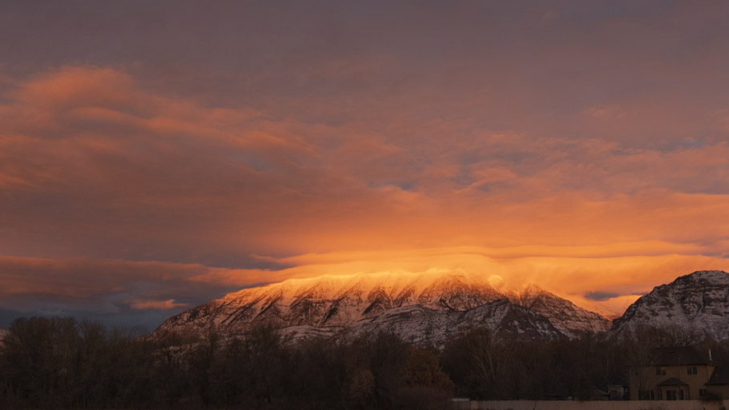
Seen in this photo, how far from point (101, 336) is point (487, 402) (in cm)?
4722

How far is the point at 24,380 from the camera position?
7322 centimetres

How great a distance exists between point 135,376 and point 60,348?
30.5 ft

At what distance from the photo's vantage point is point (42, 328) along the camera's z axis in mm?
74982

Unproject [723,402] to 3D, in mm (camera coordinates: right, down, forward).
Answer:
(33396, 18364, 54092)

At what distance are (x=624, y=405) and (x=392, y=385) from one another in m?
25.9

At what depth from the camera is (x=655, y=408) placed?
5399 cm

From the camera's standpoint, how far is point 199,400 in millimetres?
75204

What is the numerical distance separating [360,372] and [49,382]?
34.9m

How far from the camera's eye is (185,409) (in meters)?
69.2

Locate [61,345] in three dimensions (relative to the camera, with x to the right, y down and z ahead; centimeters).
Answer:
(-3403, 1617, 7238)

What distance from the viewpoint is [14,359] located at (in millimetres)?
74168

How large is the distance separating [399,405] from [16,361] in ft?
146

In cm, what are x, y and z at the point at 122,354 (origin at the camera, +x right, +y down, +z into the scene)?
(-2932, 1853, 7758)

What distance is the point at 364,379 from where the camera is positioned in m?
72.7

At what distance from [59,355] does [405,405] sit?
3924 centimetres

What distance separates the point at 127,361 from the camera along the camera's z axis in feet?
253

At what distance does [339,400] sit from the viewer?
76.6 m
